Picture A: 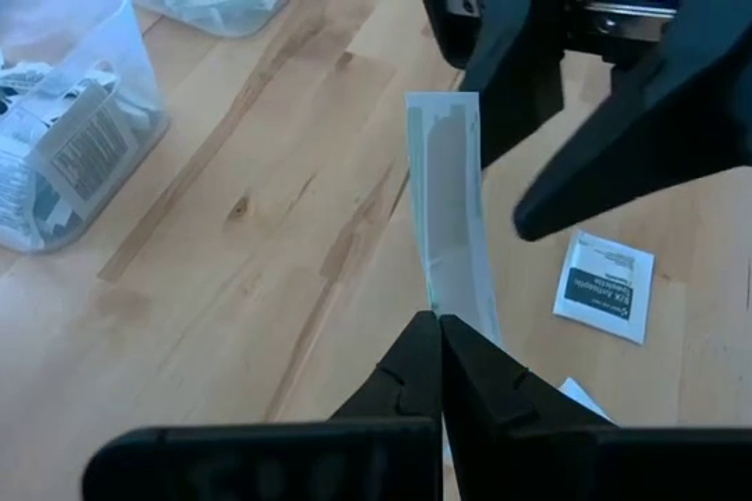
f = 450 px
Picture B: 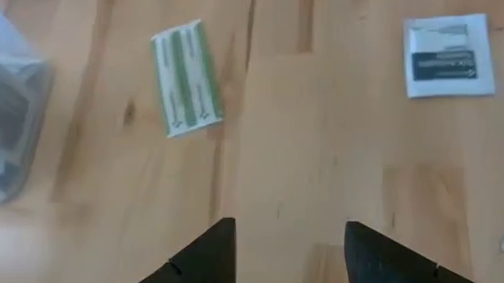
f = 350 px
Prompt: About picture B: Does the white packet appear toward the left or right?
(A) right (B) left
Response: (A)

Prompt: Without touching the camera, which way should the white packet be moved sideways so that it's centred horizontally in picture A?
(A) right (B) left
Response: (B)

